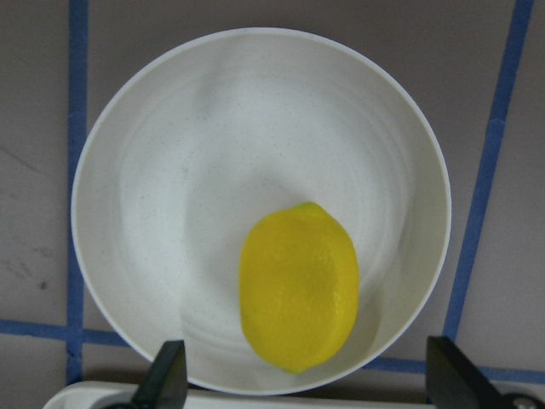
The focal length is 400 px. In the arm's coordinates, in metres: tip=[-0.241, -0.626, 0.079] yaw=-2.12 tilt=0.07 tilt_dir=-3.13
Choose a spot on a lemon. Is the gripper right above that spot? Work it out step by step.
Lemon: pixel (297, 285)
Going straight down, the gripper lands at: (298, 321)
Error right in the image ≈ 0.000 m
Error up in the image ≈ 0.017 m
Image right, in the arm's axes = (cos(yaw), sin(yaw)) = (cos(-2.12), sin(-2.12)) = (-0.522, -0.853)
Image up, in the arm's axes = (-sin(yaw), cos(yaw)) = (0.853, -0.522)
Move = error right × image right + error up × image up = 0.000 × (-0.522, -0.853) + 0.017 × (0.853, -0.522) = (0.015, -0.009) m
Goal = tip + move = (-0.241, -0.626) + (0.015, -0.009) = (-0.226, -0.635) m
Length of the move = √(0.015² + (-0.009)²) = 0.017 m
Lined up (within 0.02 m)? 0.017 < 0.02, so yes
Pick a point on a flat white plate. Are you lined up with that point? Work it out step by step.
Flat white plate: pixel (170, 169)
Going straight down, the gripper lands at: (298, 321)
Error right in the image ≈ -0.065 m
Error up in the image ≈ 0.067 m
Image right, in the arm's axes = (cos(yaw), sin(yaw)) = (cos(-2.12), sin(-2.12)) = (-0.522, -0.853)
Image up, in the arm's axes = (-sin(yaw), cos(yaw)) = (0.853, -0.522)
Move = error right × image right + error up × image up = -0.065 × (-0.522, -0.853) + 0.067 × (0.853, -0.522) = (0.091, 0.020) m
Goal = tip + move = (-0.241, -0.626) + (0.091, 0.020) = (-0.150, -0.606) m
Length of the move = √(0.091² + 0.020²) = 0.093 m
Lined up (within 0.02 m)? 0.093 ≥ 0.02, so no
